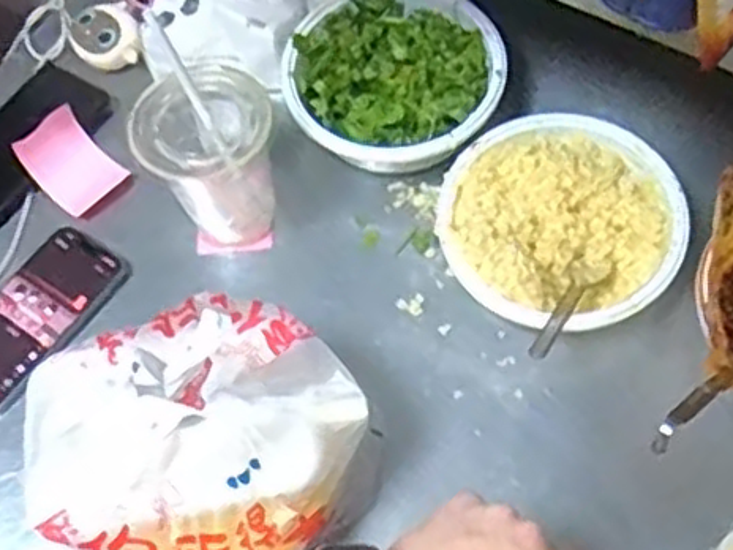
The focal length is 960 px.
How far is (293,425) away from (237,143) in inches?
8.35

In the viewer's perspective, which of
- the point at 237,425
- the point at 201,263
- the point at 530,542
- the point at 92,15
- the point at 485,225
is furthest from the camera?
the point at 92,15

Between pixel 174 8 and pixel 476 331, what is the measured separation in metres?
0.368

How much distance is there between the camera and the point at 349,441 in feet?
1.871

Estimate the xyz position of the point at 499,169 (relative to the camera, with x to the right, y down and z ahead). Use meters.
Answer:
(0.099, -0.078, 0.709)

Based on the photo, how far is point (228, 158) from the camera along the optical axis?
2.179ft

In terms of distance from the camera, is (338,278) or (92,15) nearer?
(338,278)

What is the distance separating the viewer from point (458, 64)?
76.2 cm

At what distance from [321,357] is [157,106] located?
8.61 inches

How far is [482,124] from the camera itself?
28.67 inches

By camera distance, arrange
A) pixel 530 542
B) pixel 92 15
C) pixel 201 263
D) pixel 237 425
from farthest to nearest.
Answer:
pixel 92 15
pixel 201 263
pixel 237 425
pixel 530 542

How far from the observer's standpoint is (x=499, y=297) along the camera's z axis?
2.152 ft

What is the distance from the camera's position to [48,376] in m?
0.592

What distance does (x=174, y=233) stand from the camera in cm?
77.0

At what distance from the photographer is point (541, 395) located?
0.677 meters

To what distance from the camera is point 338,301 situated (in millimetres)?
732

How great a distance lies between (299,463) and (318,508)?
0.035m

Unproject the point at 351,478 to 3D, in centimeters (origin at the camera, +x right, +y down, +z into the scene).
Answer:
(-1.0, 14.1, 66.7)

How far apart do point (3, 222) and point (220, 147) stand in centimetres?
22.9

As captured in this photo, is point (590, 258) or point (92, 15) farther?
point (92, 15)

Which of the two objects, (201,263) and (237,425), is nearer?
(237,425)

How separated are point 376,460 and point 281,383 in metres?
0.128

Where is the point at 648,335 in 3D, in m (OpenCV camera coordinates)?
(0.206, 0.044, 0.694)
